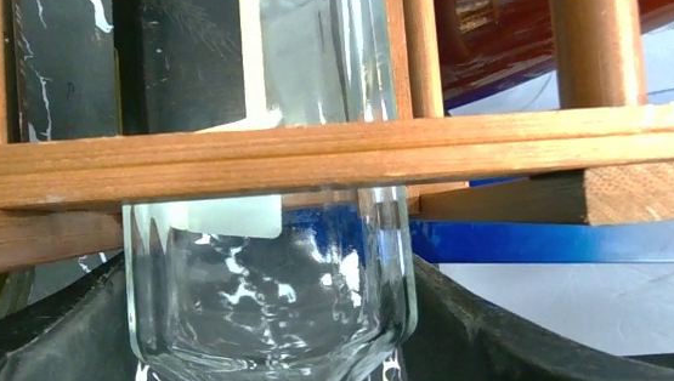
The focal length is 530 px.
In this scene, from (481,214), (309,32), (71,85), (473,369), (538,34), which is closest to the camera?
(473,369)

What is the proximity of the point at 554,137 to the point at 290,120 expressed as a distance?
48 mm

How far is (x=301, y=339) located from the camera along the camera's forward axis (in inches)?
4.20

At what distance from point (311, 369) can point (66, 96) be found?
0.668 ft

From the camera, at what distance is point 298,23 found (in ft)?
0.363

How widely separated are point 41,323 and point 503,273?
19.76 inches

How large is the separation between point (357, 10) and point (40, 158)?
0.246 ft

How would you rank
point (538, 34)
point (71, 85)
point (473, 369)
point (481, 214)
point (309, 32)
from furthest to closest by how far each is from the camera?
1. point (71, 85)
2. point (538, 34)
3. point (481, 214)
4. point (309, 32)
5. point (473, 369)

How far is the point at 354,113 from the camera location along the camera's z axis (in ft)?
0.370

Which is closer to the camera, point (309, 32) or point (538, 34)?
point (309, 32)

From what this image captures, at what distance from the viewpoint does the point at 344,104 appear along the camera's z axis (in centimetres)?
11.2

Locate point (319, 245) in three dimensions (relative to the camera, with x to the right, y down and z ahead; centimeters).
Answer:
(-0.4, 1.1, 10.7)

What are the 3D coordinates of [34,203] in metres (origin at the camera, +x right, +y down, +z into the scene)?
(-0.042, 0.002, 0.069)

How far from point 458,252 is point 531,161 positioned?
0.764ft

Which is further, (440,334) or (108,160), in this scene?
(440,334)

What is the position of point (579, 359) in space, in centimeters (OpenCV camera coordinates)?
(3.4, 2.4, 7.8)

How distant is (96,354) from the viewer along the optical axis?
3.82 inches

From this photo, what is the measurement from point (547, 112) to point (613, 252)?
0.682ft

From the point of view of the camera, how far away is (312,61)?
11.1 cm

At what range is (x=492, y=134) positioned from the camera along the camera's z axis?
0.084m

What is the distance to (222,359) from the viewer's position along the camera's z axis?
0.342ft

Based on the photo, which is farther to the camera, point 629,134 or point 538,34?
point 538,34

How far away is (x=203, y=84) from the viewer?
4.14 inches
